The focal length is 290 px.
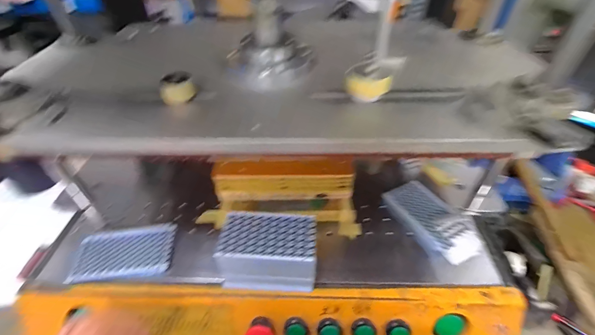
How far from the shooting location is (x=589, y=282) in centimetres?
43.8

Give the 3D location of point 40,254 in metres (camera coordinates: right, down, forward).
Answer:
(-0.374, 0.126, 0.429)

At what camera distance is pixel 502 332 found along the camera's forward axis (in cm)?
37.4

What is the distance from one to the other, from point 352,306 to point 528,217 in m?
0.390

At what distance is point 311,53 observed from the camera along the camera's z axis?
0.429 m

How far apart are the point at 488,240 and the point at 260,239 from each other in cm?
33.2

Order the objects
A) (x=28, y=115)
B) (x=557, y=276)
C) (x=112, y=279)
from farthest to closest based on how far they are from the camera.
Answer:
(x=557, y=276) > (x=112, y=279) > (x=28, y=115)

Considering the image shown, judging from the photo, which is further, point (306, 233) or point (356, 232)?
point (356, 232)

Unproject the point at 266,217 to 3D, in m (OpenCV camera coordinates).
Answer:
(-0.040, 0.065, 0.383)

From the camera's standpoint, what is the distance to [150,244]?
1.393ft

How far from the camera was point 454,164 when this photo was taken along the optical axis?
1.750 ft

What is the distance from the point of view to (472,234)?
0.422 m

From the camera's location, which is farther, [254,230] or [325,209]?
[325,209]

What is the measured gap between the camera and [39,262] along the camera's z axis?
0.420m

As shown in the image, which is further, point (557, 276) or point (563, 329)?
point (557, 276)

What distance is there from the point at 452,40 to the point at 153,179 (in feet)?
2.336

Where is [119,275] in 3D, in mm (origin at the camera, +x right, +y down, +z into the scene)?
(-239, 144, 394)

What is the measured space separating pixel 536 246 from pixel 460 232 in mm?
198

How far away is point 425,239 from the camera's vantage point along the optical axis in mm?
427

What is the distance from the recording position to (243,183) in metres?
0.432

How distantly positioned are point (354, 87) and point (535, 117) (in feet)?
0.597

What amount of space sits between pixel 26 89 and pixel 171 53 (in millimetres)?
249

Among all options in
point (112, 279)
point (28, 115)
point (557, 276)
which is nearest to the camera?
point (28, 115)
